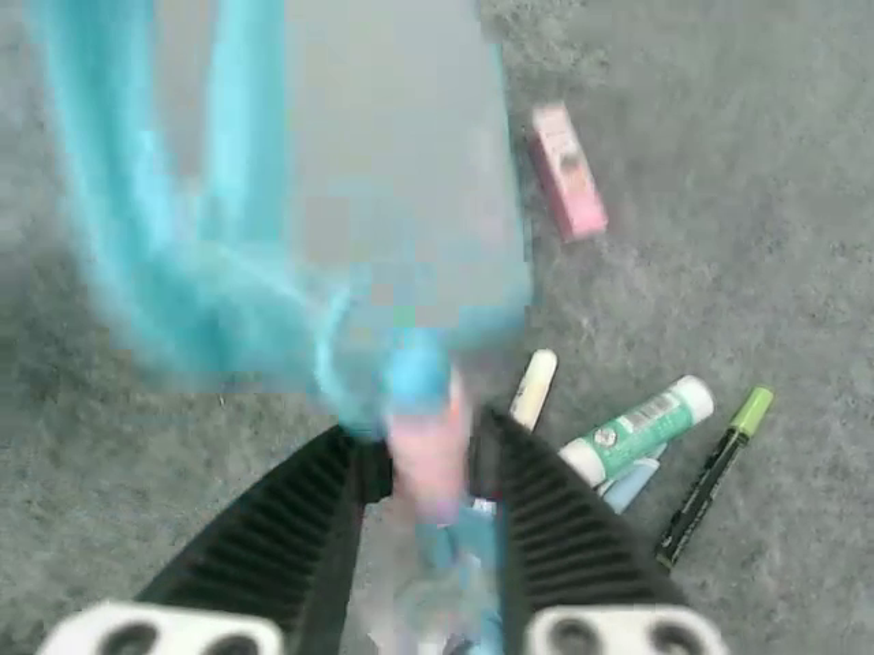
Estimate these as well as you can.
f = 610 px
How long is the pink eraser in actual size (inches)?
Around 2.5 inches, longest side.

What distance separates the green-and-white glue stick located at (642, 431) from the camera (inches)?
About 10.4 inches.

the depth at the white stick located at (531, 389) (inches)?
Roughly 10.4 inches.

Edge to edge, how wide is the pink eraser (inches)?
Best guess: 0.9 inches.

